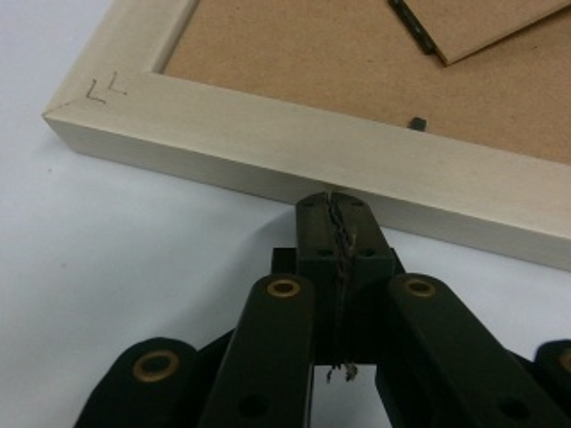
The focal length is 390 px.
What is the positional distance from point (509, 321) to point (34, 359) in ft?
0.549

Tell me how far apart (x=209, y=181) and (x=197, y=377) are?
0.347 ft

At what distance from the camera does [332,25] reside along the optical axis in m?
0.184

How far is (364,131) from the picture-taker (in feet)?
0.435

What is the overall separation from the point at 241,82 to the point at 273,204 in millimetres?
58

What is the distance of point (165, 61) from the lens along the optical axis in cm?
16.8

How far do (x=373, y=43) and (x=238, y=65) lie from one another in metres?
0.064

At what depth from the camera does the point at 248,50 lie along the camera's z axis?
0.178 metres

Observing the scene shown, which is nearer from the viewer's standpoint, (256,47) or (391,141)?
(391,141)

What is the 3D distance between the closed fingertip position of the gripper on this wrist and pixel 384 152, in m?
0.037

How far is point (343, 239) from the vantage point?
0.089 metres

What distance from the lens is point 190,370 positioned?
2.26 inches

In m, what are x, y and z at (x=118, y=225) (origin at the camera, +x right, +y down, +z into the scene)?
(-0.066, 0.005, 0.154)

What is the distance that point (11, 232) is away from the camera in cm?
15.4

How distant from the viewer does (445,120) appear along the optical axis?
0.536 ft

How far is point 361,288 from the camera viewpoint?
0.080 metres

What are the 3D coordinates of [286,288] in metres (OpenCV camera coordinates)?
(0.000, 0.014, 0.075)

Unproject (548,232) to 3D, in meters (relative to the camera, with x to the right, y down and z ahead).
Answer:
(0.087, 0.006, 0.125)

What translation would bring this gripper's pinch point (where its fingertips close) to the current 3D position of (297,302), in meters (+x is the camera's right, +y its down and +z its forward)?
(-0.010, 0.008, -0.044)

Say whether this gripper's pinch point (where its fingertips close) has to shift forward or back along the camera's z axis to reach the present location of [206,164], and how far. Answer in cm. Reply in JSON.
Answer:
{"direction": "forward", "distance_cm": 3.3}

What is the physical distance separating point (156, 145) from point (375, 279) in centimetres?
9.9

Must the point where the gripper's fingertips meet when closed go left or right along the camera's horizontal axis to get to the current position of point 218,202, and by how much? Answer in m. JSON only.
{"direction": "left", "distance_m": 0.039}

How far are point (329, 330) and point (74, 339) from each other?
10.2cm
